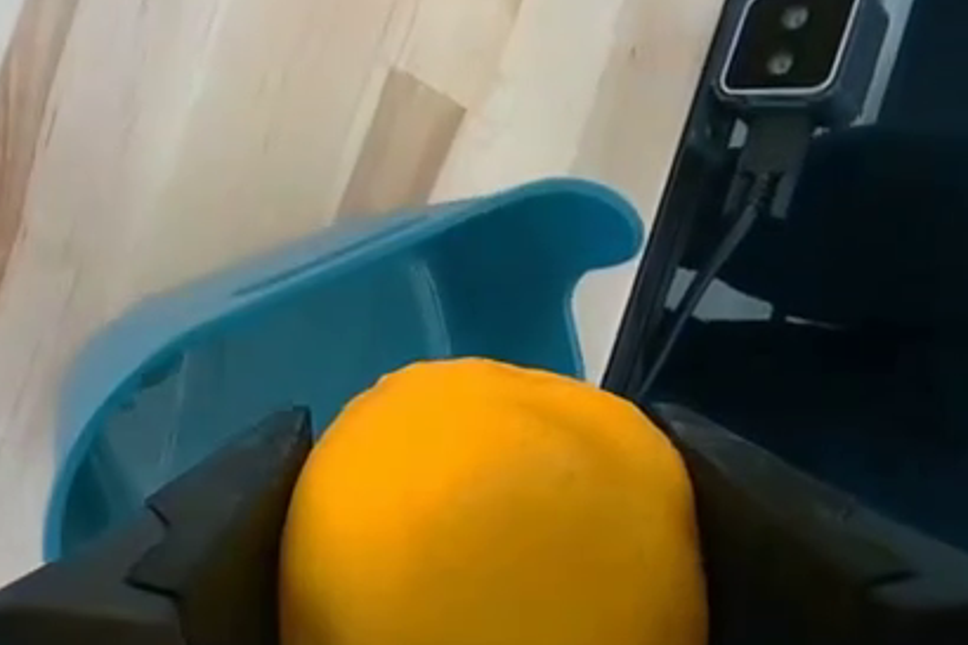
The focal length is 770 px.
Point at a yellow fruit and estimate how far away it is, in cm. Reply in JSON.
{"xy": [492, 582], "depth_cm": 7.5}
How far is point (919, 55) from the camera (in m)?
1.859
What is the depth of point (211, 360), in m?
0.210
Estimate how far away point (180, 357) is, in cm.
20.5
